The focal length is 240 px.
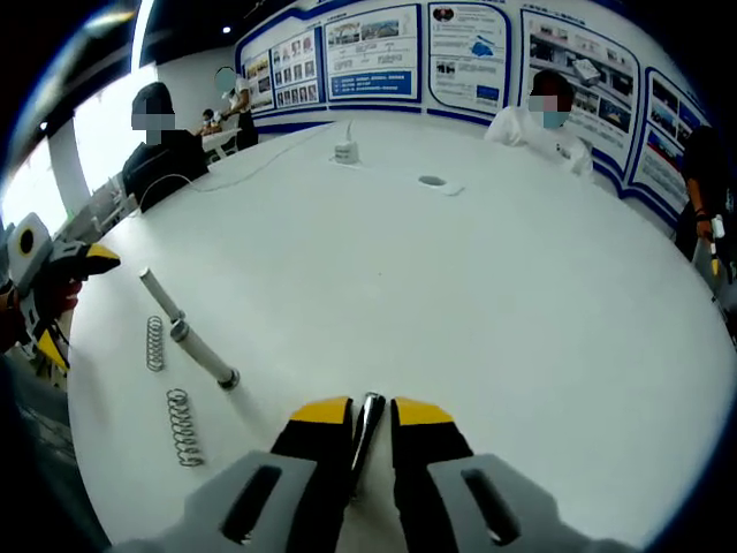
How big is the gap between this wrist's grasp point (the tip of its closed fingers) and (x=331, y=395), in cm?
2.8

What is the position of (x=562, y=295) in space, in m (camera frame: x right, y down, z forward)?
(0.175, 0.010, 0.174)

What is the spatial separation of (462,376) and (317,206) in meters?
0.249

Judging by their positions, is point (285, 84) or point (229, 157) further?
point (285, 84)

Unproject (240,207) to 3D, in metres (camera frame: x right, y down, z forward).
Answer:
(-0.194, -0.113, 0.305)

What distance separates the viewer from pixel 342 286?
189 millimetres

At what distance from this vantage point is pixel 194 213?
31.8 cm

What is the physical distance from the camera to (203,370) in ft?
0.439

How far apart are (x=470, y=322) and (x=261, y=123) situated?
15.040 feet

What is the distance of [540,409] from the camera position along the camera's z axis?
4.31 inches

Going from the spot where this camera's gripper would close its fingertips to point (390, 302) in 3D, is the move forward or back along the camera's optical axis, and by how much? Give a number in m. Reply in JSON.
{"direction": "forward", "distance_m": 0.051}

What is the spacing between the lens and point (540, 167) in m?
0.494

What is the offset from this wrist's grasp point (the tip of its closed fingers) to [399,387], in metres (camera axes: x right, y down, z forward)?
(0.011, -0.003, 0.005)

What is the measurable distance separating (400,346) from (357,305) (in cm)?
4.4

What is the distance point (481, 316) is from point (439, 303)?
0.110 feet

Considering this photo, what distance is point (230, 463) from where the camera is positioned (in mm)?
92

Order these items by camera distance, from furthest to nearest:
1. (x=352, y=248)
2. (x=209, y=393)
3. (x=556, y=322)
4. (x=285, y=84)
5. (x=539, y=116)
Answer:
1. (x=285, y=84)
2. (x=539, y=116)
3. (x=352, y=248)
4. (x=556, y=322)
5. (x=209, y=393)

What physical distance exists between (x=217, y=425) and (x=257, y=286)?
119mm

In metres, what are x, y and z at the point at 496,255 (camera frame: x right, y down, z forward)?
(0.121, -0.029, 0.214)

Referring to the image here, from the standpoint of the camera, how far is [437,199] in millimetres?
296

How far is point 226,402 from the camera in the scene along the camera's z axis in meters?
0.120

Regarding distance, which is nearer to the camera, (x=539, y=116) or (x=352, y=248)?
(x=352, y=248)

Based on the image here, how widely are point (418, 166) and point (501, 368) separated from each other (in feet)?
1.223

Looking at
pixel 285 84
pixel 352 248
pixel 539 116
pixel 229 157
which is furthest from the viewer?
pixel 285 84

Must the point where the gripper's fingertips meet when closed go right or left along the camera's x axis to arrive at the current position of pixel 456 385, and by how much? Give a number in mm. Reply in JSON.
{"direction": "right", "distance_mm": 46}

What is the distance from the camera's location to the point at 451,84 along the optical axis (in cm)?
139.4

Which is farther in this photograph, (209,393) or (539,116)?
(539,116)
